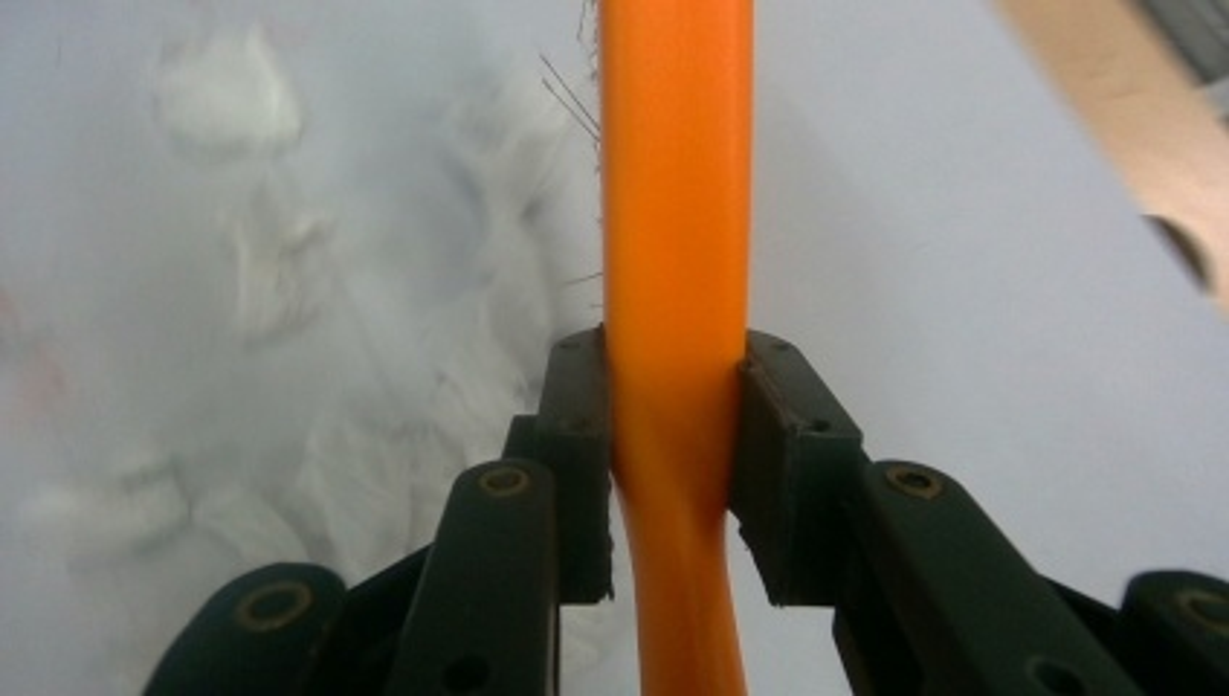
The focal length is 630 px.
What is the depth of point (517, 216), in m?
0.222
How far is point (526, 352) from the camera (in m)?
0.210
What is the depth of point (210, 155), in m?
0.214
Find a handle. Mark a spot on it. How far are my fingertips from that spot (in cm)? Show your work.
Where the fingertips would meet: pixel (662, 396), depth ≈ 11.2 cm
Handle: pixel (676, 143), depth ≈ 8.5 cm
Forward = object depth - fingertip depth = 8.5 - 11.2 = -2.7 cm
Right of the fingertips ≈ 0.0 cm
Down from the fingertips ≈ -3.6 cm
Total distance = √(forward² + right² + down²) = √((-2.7)² + 0.0² + (-3.6)²) = 4.5 cm
